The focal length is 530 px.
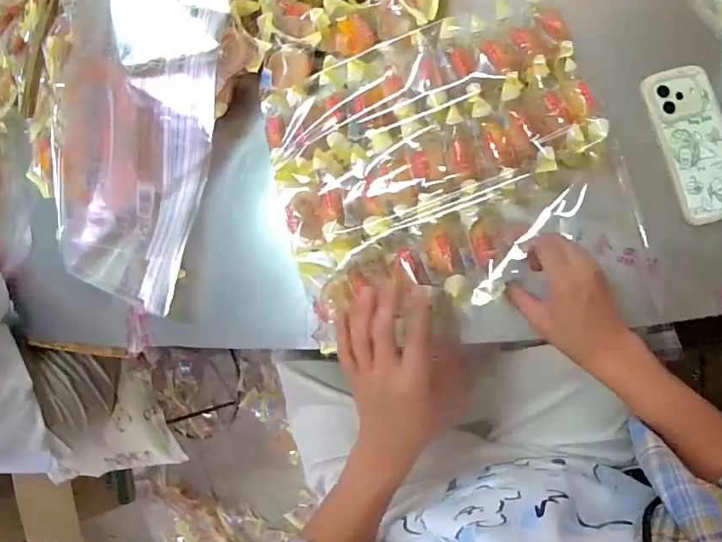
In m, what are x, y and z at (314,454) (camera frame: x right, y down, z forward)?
(-0.066, 0.237, 0.648)

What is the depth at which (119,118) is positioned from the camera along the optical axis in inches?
23.03

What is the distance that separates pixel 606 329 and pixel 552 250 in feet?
0.293

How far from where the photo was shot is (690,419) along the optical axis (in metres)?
0.375

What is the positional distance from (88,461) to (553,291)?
0.918 m

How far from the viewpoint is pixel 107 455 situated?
3.010 ft

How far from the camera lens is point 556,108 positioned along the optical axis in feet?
1.484

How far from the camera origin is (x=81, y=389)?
2.599 feet

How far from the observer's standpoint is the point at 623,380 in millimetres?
414

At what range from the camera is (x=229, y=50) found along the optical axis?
0.552 meters

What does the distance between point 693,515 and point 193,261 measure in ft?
1.972

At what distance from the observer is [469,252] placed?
479mm

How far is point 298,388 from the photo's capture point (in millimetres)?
658

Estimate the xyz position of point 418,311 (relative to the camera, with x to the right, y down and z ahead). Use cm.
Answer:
(4.9, 3.5, 46.0)

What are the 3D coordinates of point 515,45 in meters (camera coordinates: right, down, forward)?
(0.148, -0.220, 0.465)
